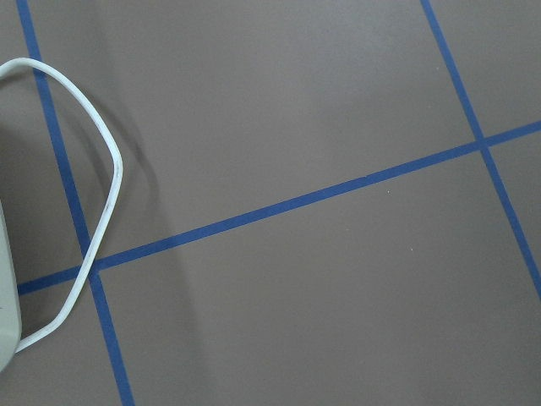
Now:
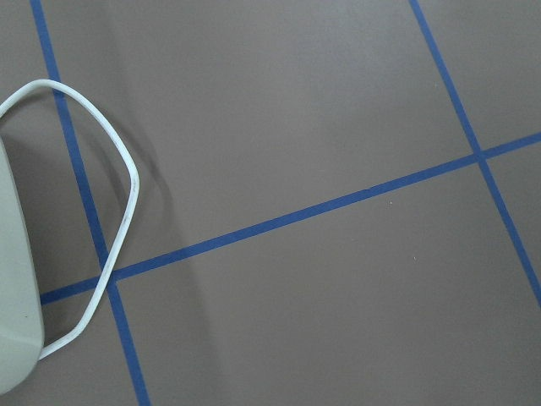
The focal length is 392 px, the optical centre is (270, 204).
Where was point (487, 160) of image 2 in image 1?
[489, 147]
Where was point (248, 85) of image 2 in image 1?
[240, 66]
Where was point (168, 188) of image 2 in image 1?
[154, 173]
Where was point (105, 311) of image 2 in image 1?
[86, 302]
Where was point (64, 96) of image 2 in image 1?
[45, 76]
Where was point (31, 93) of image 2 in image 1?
[11, 72]
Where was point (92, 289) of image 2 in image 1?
[73, 279]
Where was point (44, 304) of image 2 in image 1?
[22, 295]
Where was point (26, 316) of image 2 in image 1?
[2, 307]
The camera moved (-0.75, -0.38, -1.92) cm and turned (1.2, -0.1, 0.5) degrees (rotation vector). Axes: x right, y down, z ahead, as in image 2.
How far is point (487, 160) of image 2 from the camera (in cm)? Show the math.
Match in image 1: (489, 147)
Lens distortion: small
Corrected for the turn = (489, 147) rotated by (-1.2, 0.1, -0.5) degrees = (489, 153)
Parallax in y = 153 − 160 = -7 px, too small to triangulate
Depth ≈ 43.5 cm
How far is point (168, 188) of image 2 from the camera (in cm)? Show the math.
Match in image 1: (154, 173)
Lens distortion: small
Corrected for the turn = (154, 173) rotated by (-1.2, 0.1, -0.5) degrees = (155, 182)
Parallax in x = 155 − 168 = -13 px
Pixels from centre = 155 − 270 = -115 px
Depth = (focal length × move right − pixels from centre × move ahead) / parallax = (392 × (-0.75) − (-115) × (-1.92)) / (-13) = (-294 − 220.8) / (-13) = -514.8 / (-13) = 39.6 cm
